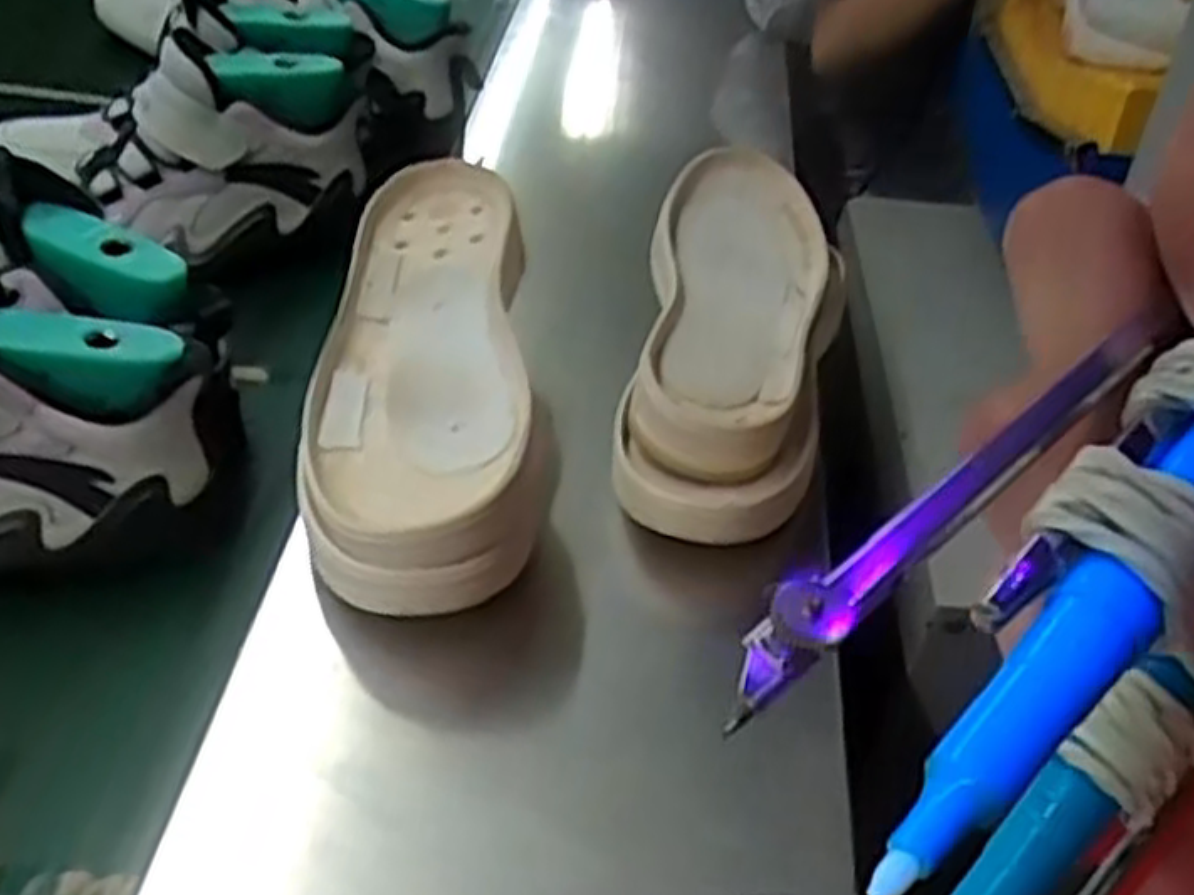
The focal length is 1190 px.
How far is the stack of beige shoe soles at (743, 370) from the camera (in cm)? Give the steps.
Opposite edges: (763, 152), (692, 543)
Actual size ~ 19.3 cm
Apparent size = sqrt((763 - 692)**2 + (543 - 152)**2) = 397 px
Distance from the camera = focal length * actual size / apparent size = 1190 * 19.3 / 397 = 57.9 cm
